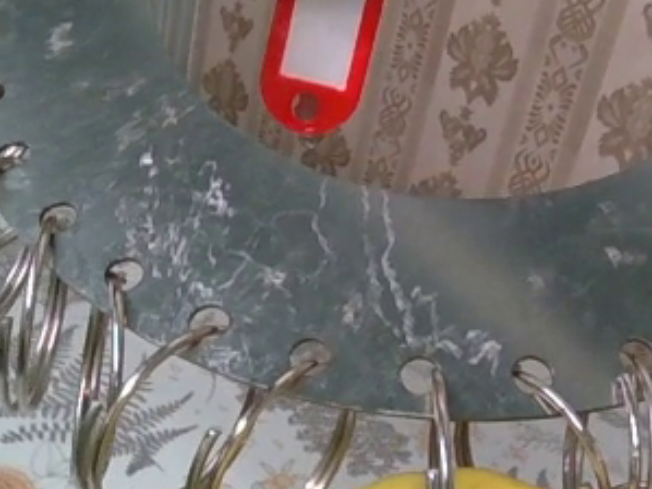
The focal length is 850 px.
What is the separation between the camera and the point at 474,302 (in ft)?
0.296

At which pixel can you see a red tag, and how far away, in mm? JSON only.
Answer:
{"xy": [321, 27], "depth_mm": 175}

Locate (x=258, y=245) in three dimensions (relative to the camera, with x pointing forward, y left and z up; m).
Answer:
(0.095, 0.007, 0.000)

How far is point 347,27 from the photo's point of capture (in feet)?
0.575

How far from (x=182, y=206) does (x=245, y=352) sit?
0.019 metres

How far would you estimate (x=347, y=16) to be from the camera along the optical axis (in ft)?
0.573

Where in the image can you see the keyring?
[443,256]

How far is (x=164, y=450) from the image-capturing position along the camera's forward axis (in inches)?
17.90

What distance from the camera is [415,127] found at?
2.371 feet

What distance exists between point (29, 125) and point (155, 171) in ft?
0.058

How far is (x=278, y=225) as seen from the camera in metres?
0.096

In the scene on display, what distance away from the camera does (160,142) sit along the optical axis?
104 millimetres

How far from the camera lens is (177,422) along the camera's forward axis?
1.562 feet

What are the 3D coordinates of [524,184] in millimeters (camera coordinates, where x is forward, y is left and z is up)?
(659, -157, 47)

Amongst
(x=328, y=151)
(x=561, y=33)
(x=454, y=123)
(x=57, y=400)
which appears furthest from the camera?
(x=328, y=151)

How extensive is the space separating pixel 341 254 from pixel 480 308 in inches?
0.64

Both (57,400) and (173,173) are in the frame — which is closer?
(173,173)

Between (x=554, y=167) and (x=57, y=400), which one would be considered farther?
(x=554, y=167)
